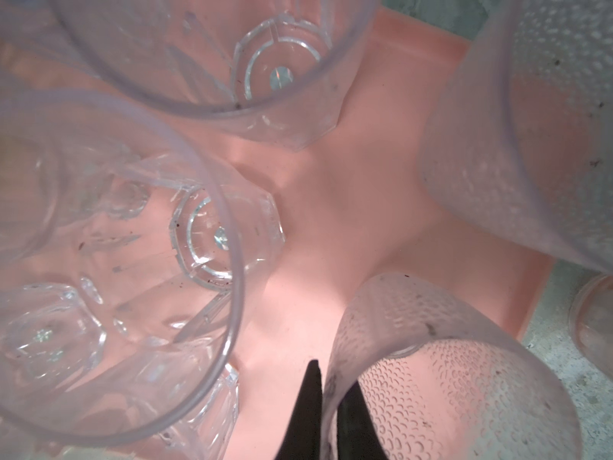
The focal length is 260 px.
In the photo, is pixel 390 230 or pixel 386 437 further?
pixel 390 230

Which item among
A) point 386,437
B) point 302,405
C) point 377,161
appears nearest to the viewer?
point 302,405

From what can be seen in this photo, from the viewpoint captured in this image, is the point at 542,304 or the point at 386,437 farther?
the point at 542,304

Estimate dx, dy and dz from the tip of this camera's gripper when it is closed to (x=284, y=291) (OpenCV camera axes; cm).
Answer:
(-2.0, -1.5, 6.3)

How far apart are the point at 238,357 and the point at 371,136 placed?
0.487 ft

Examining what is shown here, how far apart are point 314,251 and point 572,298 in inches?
6.15

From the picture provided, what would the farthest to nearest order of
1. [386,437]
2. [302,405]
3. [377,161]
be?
[377,161]
[386,437]
[302,405]

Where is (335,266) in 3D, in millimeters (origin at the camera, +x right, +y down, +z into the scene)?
(18, 20, 154)

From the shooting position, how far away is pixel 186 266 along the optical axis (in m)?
0.156

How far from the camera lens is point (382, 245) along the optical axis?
0.149m

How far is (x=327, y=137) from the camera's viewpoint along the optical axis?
14.7 centimetres

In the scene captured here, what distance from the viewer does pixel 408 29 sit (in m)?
0.136

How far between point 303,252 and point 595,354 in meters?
0.165

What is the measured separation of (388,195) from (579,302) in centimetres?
12.5

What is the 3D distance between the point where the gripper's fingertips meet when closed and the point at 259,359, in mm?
82

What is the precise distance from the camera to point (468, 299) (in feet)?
0.483

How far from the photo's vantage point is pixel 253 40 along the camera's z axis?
0.145 m

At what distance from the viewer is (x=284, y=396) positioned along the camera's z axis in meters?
0.165

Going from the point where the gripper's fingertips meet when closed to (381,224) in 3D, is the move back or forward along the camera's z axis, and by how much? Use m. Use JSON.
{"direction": "forward", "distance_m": 0.053}

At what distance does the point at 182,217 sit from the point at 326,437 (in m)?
0.129

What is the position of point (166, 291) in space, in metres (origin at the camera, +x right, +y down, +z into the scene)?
(-0.080, 0.034, 0.157)

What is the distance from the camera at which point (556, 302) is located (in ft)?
0.473

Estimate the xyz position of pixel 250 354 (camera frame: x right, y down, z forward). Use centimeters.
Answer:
(-3.4, 7.2, 16.4)

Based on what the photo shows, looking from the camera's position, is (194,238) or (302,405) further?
(194,238)

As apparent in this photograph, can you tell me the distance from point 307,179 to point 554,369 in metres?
0.186

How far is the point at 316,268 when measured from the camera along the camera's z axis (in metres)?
0.155

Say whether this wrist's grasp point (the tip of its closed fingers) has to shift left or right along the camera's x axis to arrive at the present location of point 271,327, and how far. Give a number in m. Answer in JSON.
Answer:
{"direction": "left", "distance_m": 0.028}
